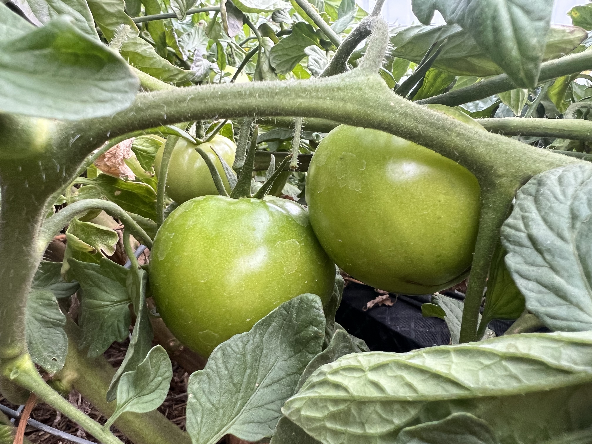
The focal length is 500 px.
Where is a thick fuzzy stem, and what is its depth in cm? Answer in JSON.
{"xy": [485, 253], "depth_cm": 17.0}
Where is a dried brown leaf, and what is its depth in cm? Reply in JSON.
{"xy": [117, 160], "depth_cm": 27.3}
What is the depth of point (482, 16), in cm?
14.7
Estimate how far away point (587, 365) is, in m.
0.12
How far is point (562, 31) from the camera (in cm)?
18.0
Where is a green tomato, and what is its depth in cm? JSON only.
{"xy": [233, 266], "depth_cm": 19.6}
